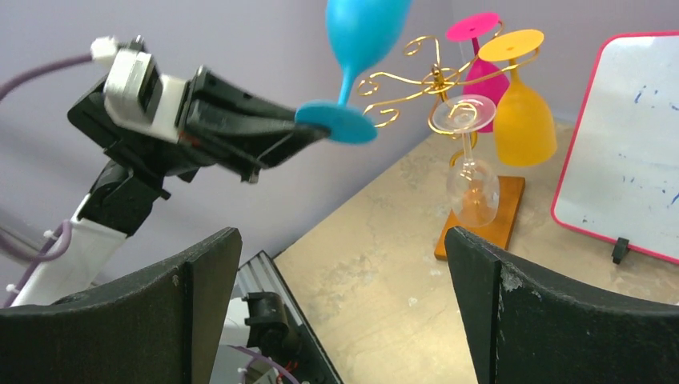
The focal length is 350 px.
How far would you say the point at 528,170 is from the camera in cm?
72.1

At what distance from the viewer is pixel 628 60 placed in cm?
49.4

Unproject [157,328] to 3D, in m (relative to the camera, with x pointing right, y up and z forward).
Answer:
(-0.046, -0.032, 0.084)

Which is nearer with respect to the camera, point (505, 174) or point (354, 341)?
point (354, 341)

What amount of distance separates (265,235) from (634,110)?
2.484ft

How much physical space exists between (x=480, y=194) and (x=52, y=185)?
0.722m

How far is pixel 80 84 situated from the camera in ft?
1.890

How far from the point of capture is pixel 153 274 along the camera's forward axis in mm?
93

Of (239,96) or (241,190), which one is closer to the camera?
(239,96)

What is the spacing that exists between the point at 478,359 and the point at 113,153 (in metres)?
0.361

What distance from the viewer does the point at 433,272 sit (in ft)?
2.141

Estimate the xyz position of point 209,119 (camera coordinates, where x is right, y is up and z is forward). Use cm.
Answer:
(-11.5, 6.6, 29.2)

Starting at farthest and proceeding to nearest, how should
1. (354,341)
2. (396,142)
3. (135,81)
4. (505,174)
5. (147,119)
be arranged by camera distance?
(396,142) > (505,174) > (354,341) > (147,119) > (135,81)

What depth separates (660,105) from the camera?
472 mm

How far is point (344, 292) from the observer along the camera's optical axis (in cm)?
70.8

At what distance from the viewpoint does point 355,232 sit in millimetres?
811

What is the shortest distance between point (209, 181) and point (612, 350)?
772 mm

